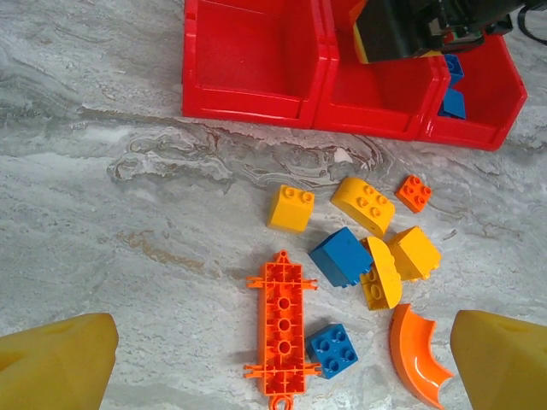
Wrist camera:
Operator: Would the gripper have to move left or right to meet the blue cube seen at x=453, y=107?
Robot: Right
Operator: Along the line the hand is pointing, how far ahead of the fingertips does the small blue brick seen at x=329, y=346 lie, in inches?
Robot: 4.8 inches
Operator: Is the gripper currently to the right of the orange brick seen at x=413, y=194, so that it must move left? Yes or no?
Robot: No
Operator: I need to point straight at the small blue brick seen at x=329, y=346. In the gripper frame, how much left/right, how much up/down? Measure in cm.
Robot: 3.8 centimeters right, 14.2 centimeters down
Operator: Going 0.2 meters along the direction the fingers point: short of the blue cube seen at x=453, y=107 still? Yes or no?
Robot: Yes
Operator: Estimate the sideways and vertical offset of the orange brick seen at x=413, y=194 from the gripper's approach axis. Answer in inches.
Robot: 5.5 inches right, 2.8 inches down
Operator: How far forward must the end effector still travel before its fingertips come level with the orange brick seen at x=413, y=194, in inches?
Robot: 10.1 inches
